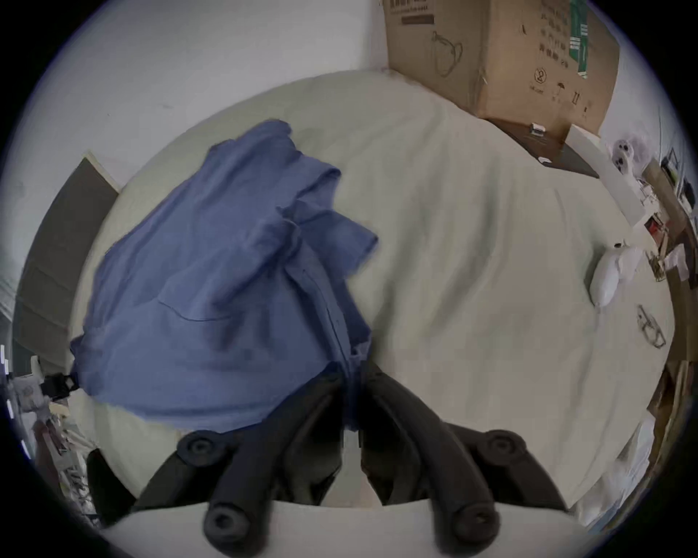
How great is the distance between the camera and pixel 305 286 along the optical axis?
15.9cm

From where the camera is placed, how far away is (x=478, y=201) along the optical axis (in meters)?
0.17

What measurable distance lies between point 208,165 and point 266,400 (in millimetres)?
312

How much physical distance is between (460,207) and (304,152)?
0.20 m

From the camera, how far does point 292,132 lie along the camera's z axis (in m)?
0.28

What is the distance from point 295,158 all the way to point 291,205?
8.5 centimetres

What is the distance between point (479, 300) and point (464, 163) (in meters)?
0.17

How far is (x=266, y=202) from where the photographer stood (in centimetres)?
19.9

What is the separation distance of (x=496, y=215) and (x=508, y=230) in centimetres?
2.0

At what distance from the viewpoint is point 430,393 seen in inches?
4.34

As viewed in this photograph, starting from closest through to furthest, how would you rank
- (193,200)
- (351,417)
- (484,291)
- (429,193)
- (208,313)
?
1. (351,417)
2. (484,291)
3. (208,313)
4. (429,193)
5. (193,200)

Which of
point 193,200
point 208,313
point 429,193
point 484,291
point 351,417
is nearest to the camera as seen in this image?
point 351,417

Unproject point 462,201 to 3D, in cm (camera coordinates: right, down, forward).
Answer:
(10.8, -7.4, 16.8)

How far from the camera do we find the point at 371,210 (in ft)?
0.58

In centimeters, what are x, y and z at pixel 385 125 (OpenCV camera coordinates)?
(5.4, -22.8, 24.8)

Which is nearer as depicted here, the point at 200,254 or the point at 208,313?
the point at 208,313

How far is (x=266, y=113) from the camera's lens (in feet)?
1.20

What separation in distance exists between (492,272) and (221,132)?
629mm

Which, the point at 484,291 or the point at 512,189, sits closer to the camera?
the point at 484,291

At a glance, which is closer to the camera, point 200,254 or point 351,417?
point 351,417

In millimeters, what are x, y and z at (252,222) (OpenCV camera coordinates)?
(-98, -57, 190)

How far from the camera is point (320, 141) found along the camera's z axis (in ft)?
0.80

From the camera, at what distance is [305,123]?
28.6 cm
